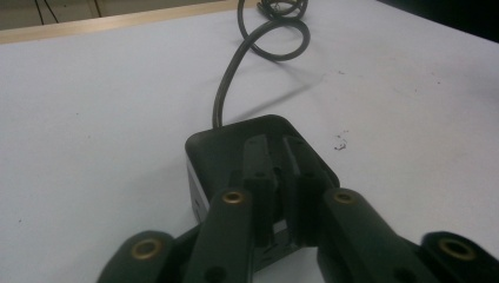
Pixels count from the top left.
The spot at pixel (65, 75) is 0.0 centimeters above the table.
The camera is 15.2 centimeters above the table.
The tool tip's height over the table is 6.7 centimeters.
